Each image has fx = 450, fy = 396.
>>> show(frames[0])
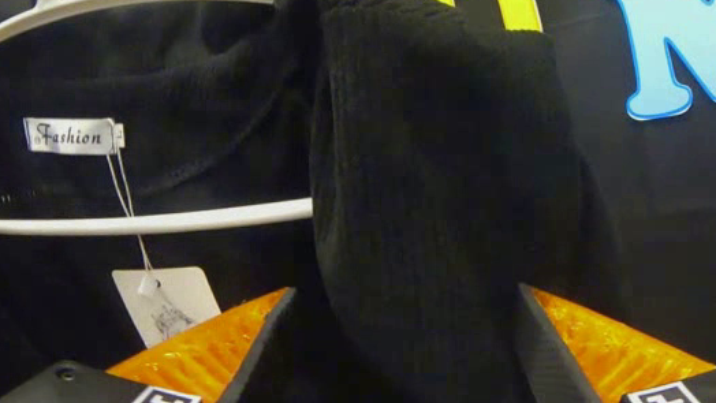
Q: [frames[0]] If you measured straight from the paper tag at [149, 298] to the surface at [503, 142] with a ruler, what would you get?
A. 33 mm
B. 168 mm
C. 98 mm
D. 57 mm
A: B.
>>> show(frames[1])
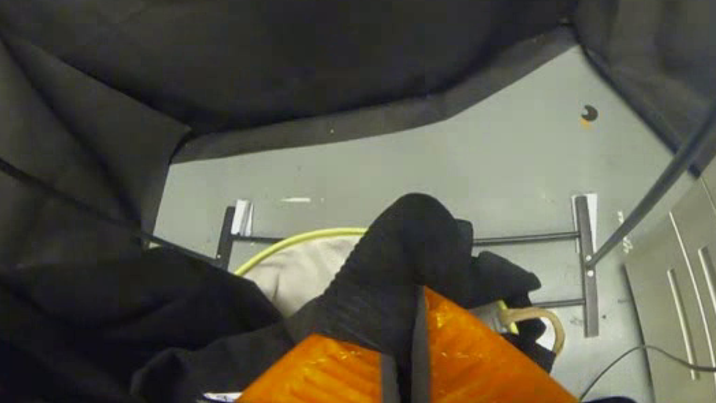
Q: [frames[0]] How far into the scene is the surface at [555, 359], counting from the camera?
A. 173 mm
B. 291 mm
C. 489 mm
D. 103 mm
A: D.
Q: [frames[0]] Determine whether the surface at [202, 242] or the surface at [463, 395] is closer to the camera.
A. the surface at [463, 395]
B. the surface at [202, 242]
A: A.
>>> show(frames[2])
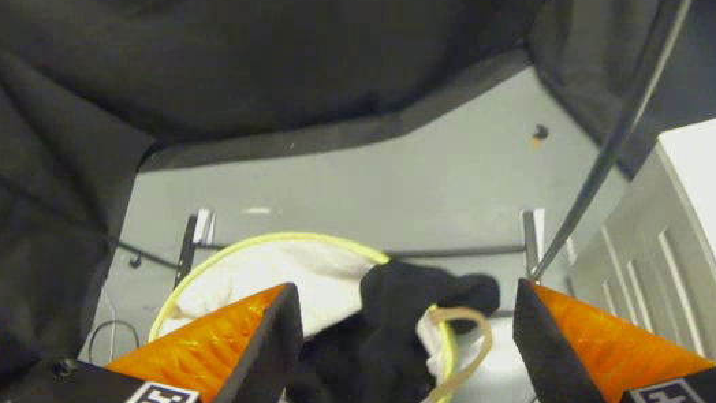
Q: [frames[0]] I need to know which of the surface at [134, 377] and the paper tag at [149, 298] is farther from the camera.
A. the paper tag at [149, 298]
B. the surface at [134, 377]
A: A.
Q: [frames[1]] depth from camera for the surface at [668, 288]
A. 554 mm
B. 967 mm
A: A.
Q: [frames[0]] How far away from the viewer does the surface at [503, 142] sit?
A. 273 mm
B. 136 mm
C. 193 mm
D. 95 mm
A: B.
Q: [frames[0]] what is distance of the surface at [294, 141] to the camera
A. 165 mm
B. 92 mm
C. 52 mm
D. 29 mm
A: A.
